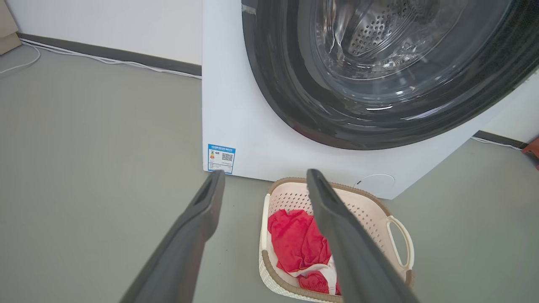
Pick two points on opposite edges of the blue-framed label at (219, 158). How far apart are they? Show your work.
Real size ~ 6.6 cm
Endpoints: (208, 157), (233, 161)
Size in pixels = sqrt((233 - 208)**2 + (161 - 157)**2) = 25 px
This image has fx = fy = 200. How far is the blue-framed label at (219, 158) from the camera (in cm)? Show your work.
Depth = focal length * real size / size in pixels = 200 * 6.6 / 25 = 52.8 cm
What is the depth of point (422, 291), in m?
0.462
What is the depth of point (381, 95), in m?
0.389
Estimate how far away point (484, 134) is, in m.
0.996
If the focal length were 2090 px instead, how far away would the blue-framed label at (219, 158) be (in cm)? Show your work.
Depth = focal length * real size / size in pixels = 2090 * 6.6 / 25 = 551.8 cm
